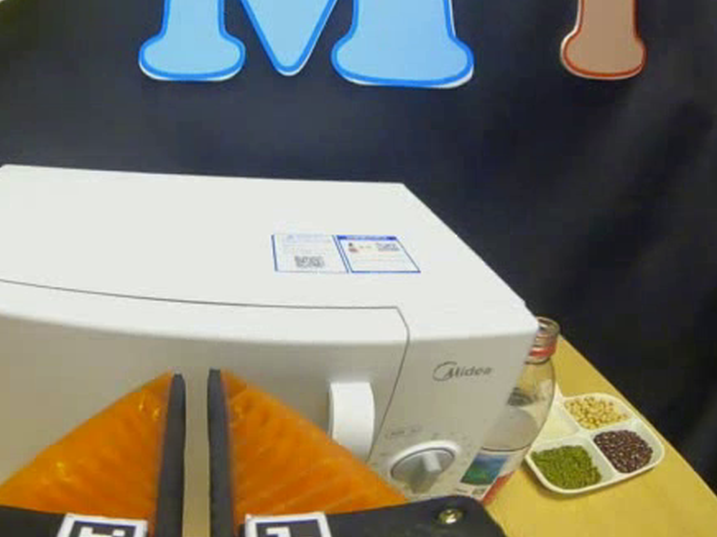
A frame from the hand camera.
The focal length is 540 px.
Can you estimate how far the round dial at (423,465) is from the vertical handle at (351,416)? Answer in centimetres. roughly 8.1 cm
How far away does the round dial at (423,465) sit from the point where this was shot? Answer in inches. roughly 11.4 in
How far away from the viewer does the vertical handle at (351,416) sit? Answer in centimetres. roughly 24.3 cm
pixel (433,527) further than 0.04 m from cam yes
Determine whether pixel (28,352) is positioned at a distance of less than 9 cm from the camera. no
